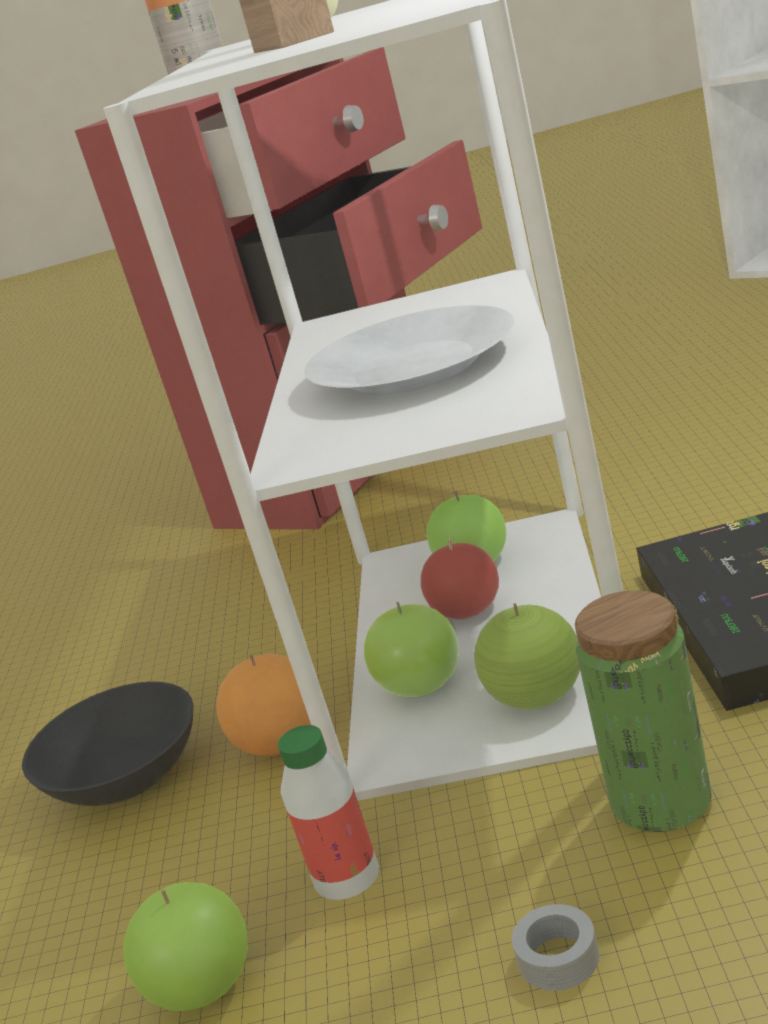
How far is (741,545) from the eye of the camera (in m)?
1.05

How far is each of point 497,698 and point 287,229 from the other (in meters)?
0.65

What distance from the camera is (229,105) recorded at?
1081 millimetres

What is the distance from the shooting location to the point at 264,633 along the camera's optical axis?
1192mm

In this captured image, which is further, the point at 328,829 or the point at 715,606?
the point at 715,606

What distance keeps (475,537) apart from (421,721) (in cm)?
22.4

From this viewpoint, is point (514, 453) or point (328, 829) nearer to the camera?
point (328, 829)

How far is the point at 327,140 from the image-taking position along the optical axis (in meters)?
1.28

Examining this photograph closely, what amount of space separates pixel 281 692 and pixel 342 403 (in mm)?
232

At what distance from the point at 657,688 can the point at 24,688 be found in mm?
702

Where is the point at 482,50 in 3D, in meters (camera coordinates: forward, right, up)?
(1.059, 0.085, 0.398)

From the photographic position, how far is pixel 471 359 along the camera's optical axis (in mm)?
913

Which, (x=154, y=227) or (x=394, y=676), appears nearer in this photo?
(x=154, y=227)

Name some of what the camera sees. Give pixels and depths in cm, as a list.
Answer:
- jar (643, 710): 76.0 cm
- bottle (325, 815): 79.9 cm

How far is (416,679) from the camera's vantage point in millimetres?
974

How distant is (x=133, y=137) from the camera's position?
71.4 centimetres

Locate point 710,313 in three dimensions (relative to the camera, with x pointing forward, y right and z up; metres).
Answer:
(1.694, 0.451, 0.274)

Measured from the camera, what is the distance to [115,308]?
2.72 m
